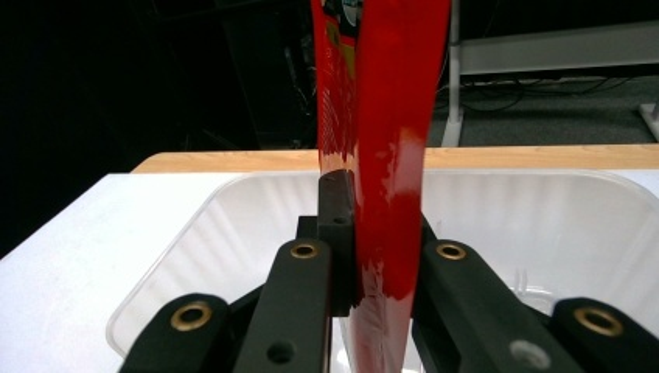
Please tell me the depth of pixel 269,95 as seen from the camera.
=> 146.2 cm
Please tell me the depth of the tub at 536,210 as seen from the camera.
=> 18.4 cm
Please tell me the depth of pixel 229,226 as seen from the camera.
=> 23.1 cm
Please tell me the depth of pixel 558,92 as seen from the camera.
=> 166.9 cm
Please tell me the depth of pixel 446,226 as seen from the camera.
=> 20.8 cm
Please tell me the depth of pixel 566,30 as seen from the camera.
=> 130.1 cm
